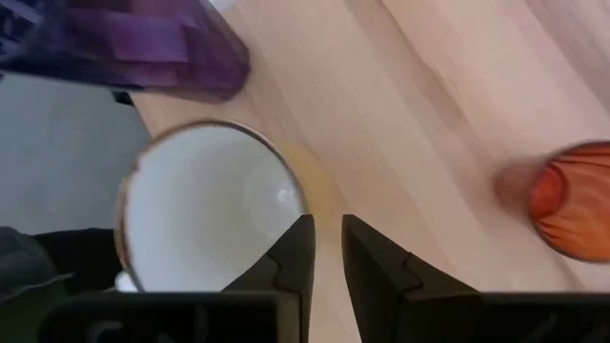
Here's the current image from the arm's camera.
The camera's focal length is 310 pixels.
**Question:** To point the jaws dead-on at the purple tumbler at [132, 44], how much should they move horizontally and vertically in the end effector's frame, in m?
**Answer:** 0.098 m left / 0.063 m up

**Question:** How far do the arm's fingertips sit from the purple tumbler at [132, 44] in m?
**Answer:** about 0.137 m

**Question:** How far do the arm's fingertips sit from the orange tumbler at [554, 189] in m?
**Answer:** about 0.316 m

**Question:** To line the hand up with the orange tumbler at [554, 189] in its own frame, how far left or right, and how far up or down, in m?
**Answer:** 0.244 m right / 0.067 m down

